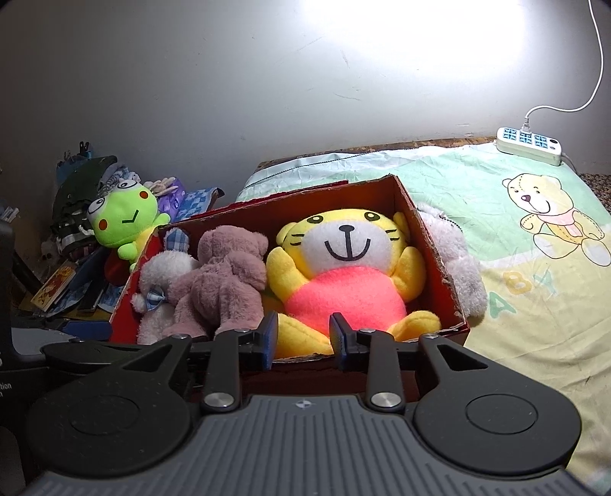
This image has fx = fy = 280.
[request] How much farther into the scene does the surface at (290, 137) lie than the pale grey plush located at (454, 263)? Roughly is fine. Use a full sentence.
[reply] Relative to the pale grey plush located at (454, 263), the surface at (290, 137) is further back by 16 inches.
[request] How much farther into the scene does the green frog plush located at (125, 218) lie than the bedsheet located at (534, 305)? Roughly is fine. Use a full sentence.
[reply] Relative to the bedsheet located at (534, 305), the green frog plush located at (125, 218) is further back by 7 inches.
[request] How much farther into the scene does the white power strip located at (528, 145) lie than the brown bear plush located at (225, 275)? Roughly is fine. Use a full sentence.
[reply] Relative to the brown bear plush located at (225, 275), the white power strip located at (528, 145) is further back by 9 inches.
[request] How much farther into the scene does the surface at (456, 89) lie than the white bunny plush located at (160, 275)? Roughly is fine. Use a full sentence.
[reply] Relative to the white bunny plush located at (160, 275), the surface at (456, 89) is further back by 11 inches.
